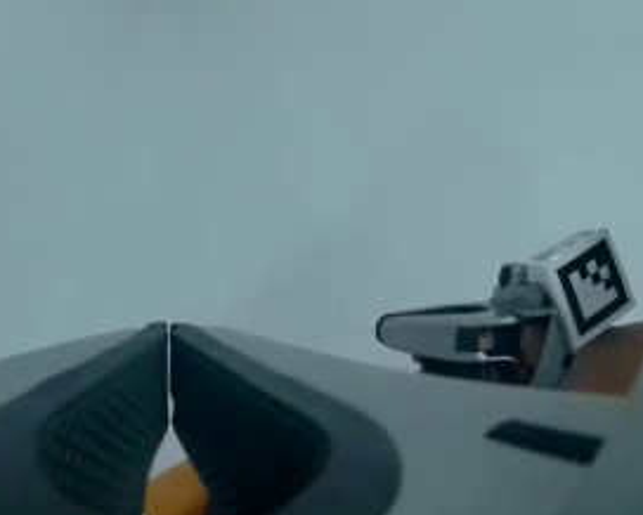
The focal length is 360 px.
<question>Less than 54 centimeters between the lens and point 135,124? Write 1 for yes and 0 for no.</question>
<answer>0</answer>
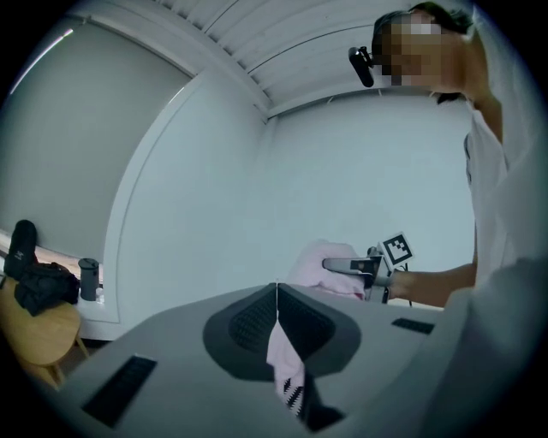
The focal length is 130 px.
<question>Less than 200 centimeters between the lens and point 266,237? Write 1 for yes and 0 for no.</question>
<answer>1</answer>
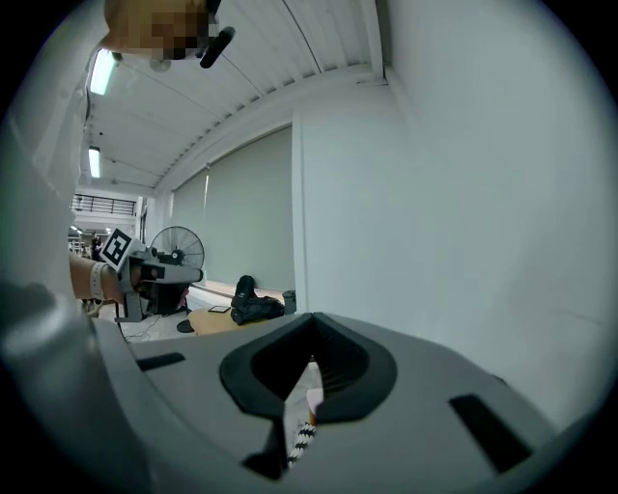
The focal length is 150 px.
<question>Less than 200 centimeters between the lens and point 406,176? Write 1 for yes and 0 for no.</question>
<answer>1</answer>
